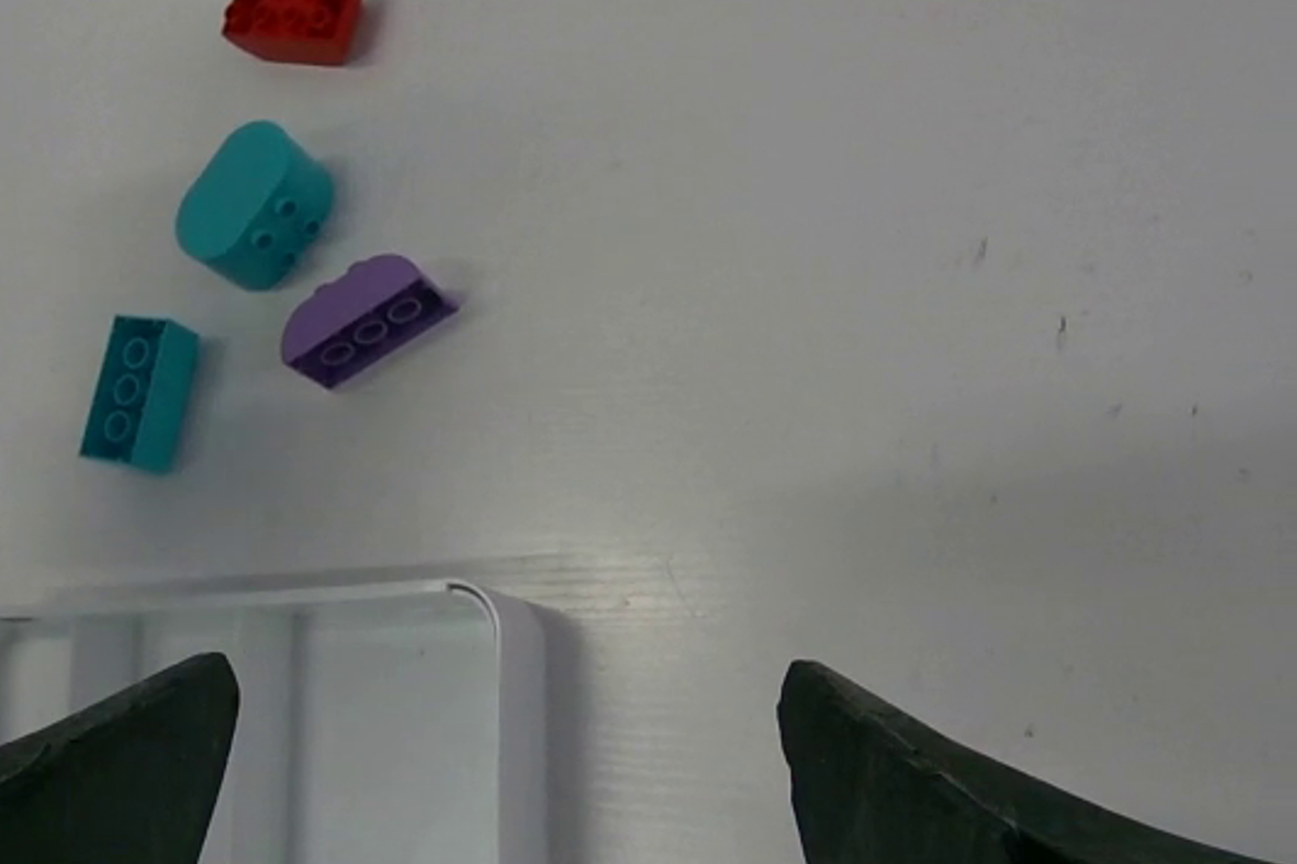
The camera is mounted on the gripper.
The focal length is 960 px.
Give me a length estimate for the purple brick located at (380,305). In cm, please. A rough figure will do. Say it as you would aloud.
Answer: six centimetres
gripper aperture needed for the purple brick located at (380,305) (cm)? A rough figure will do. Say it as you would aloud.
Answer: three centimetres
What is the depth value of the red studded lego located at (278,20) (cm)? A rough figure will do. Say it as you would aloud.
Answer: forty-one centimetres
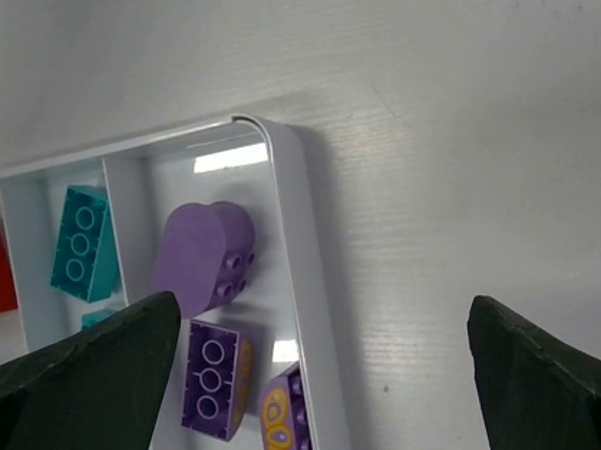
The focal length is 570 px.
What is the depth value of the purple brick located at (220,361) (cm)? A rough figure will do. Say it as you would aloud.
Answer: thirty-one centimetres
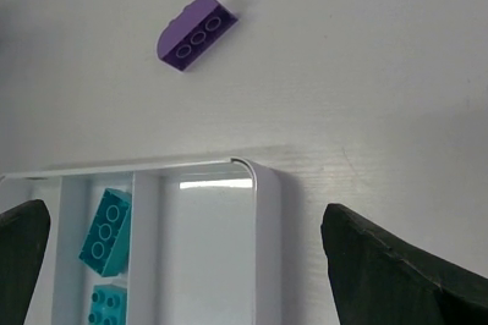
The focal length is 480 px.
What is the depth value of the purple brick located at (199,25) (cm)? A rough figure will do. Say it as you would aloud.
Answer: thirty-seven centimetres
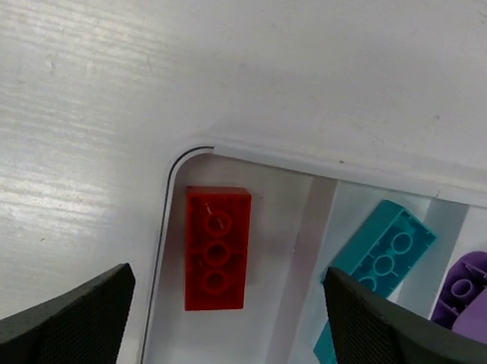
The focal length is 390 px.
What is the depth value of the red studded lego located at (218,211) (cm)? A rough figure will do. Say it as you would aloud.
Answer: nineteen centimetres
